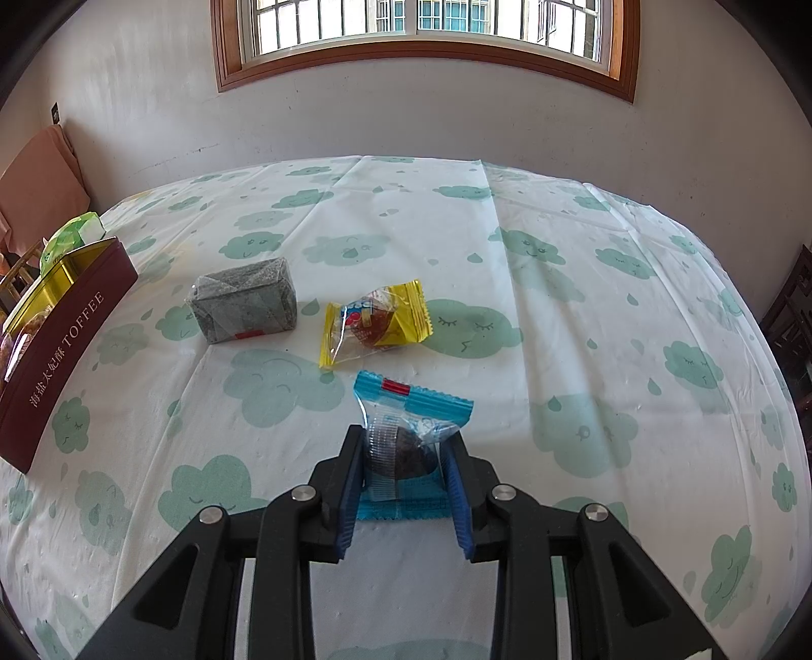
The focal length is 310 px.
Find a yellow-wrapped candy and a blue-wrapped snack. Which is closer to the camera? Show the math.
Yellow-wrapped candy: at (390, 317), depth: about 14.8 cm
Blue-wrapped snack: at (407, 420), depth: about 10.7 cm
Depths: 10.7 < 14.8
Closer to the camera: blue-wrapped snack
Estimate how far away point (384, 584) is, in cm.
9.1
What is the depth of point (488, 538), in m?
0.064
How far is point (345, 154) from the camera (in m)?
0.974
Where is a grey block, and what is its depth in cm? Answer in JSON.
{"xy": [252, 299], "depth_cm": 15.0}
